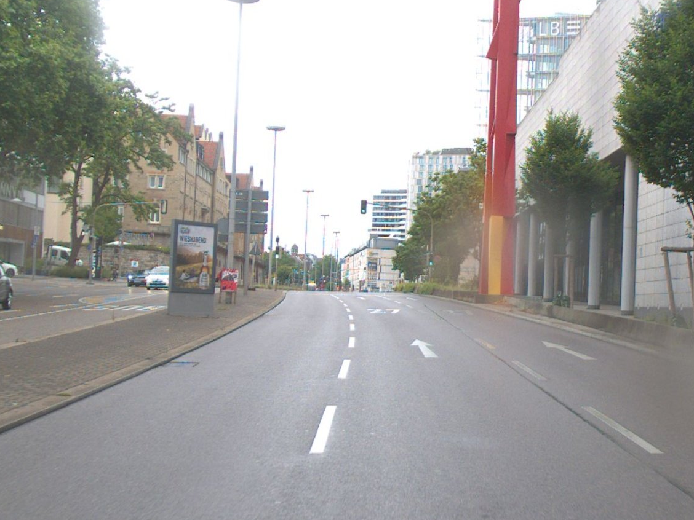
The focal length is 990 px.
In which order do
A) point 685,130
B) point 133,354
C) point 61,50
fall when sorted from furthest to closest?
point 61,50, point 685,130, point 133,354

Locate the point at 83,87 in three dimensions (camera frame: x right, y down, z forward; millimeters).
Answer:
(-12028, -7529, 46942)

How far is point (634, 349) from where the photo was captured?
805 inches

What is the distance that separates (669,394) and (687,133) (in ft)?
30.4

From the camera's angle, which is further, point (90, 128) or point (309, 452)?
point (90, 128)

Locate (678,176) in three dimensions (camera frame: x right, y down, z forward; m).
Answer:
(7.28, -1.75, 21.30)

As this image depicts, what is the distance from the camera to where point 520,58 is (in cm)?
5075

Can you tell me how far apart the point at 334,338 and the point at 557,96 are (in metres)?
44.4

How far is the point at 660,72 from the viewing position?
20799 millimetres

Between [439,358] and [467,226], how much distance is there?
4907 cm

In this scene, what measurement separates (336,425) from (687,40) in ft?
46.6

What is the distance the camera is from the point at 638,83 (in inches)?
840

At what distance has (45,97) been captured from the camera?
41124 millimetres

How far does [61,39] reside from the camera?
164 feet

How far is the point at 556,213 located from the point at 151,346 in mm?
21636

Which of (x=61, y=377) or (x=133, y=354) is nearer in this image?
(x=61, y=377)

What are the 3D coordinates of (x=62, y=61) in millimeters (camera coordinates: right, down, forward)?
(-11422, -7639, 41376)

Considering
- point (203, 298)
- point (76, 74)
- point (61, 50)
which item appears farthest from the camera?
point (76, 74)

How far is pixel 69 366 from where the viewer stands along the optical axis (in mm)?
14378

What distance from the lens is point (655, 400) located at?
39.6ft

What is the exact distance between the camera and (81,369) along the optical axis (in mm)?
14352

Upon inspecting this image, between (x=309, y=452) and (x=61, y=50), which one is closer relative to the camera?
(x=309, y=452)

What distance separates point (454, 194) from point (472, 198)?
130 centimetres
